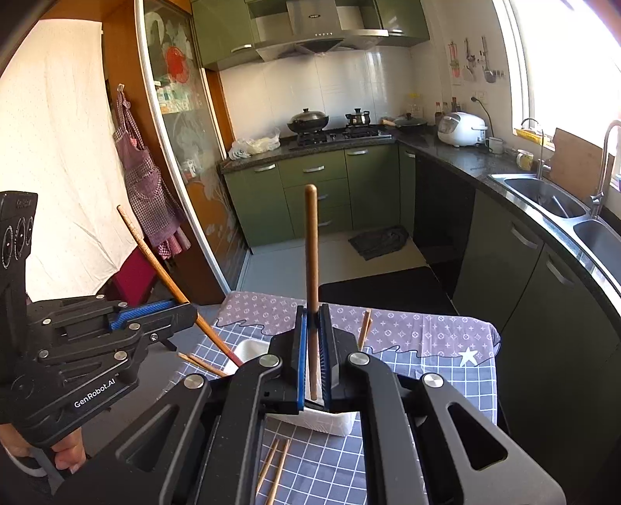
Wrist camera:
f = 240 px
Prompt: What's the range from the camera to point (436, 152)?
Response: 42.1 in

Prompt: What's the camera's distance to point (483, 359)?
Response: 12.2 in

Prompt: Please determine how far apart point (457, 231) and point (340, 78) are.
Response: 62.5 in

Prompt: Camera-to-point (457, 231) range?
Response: 39.0 in

